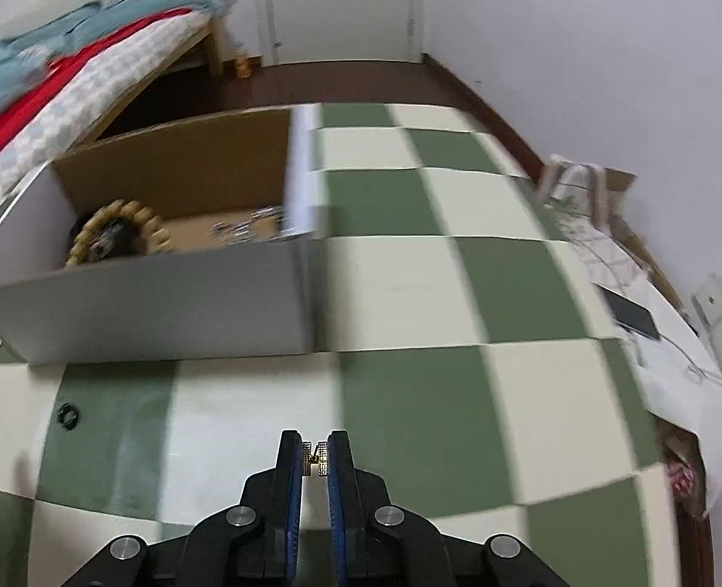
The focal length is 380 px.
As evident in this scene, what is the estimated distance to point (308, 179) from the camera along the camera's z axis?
13.9cm

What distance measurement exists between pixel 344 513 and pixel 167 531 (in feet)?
0.313

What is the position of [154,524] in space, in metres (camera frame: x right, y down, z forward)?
(-0.081, 0.091, 0.112)

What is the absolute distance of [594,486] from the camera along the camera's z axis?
0.434ft

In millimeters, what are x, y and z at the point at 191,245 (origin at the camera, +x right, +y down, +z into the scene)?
(-102, -32, 213)

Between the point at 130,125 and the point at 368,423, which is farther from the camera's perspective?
the point at 130,125

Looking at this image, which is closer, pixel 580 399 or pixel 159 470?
pixel 159 470

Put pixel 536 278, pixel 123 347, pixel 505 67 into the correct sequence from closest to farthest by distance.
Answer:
pixel 123 347 → pixel 536 278 → pixel 505 67

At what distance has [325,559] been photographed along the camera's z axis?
0.112 meters

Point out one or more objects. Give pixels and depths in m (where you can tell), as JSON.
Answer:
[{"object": "small black ring", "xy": [68, 416]}, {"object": "beaded wooden bracelet", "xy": [122, 224]}, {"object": "phone", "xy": [633, 312], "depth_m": 0.519}]

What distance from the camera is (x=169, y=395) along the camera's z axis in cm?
15.1

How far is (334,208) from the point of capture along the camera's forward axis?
240 millimetres

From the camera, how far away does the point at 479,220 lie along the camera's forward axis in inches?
9.52

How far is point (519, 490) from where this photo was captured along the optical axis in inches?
5.20

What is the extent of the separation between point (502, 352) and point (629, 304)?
1.741ft

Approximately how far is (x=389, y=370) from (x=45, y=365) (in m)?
0.191

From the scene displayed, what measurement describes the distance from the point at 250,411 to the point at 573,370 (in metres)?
0.161

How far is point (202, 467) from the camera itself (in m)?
0.131
